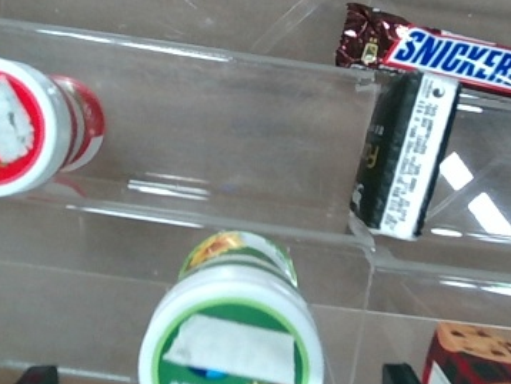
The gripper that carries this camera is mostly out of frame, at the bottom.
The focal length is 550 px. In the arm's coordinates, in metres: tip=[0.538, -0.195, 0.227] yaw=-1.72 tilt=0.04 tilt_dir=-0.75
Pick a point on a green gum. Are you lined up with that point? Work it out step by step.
Green gum: pixel (230, 360)
Going straight down, the gripper lands at: (224, 365)
Error right in the picture ~ 0.002 m
Error up in the picture ~ 0.002 m
Picture right, in the arm's axes = (cos(yaw), sin(yaw)) = (cos(-1.72), sin(-1.72)) = (-0.149, -0.989)
Picture up, in the arm's axes = (-sin(yaw), cos(yaw)) = (0.989, -0.149)
Move = error right * picture right + error up * picture up = 0.002 * (-0.149, -0.989) + 0.002 * (0.989, -0.149) = (0.002, -0.002) m
New position = tip + move = (0.538, -0.195) + (0.002, -0.002) = (0.540, -0.197) m
Distance to move = sqrt(0.002**2 + (-0.002)**2) = 0.003 m
Lined up (within 0.02 m)? 0.003 < 0.02, so yes
